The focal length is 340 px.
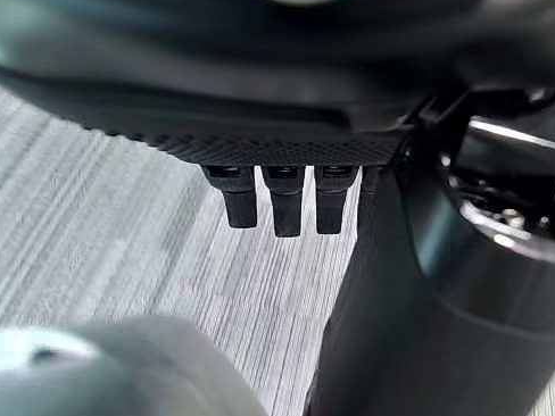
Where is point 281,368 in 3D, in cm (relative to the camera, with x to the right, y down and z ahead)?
(0.9, 28.9, 63.2)

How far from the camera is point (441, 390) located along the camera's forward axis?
0.06 metres

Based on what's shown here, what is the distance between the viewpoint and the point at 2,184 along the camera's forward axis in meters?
0.64

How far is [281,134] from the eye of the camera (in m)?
0.07

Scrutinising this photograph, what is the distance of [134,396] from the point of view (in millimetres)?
138

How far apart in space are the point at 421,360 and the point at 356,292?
0.02 metres

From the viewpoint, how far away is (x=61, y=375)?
13.3 cm

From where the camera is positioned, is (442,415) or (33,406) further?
(33,406)

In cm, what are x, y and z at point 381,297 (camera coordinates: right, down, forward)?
(1.9, 1.7, 6.3)

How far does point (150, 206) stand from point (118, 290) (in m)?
0.15

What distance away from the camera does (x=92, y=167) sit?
669mm

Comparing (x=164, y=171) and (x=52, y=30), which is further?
(x=164, y=171)

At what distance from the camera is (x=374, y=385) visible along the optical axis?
0.07 meters

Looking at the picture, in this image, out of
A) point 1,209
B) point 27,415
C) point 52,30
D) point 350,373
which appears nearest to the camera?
point 52,30

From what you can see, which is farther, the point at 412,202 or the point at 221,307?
the point at 221,307

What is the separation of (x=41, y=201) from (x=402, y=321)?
28.16 inches

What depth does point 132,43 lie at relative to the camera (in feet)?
0.17

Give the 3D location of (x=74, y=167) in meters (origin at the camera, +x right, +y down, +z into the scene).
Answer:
(-0.356, -0.072, 0.665)

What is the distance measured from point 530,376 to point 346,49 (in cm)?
6.3

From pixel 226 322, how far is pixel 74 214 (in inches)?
12.63

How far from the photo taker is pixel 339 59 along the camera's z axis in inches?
1.95

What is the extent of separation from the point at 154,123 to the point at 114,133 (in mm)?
16

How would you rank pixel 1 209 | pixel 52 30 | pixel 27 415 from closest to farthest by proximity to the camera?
pixel 52 30 → pixel 27 415 → pixel 1 209
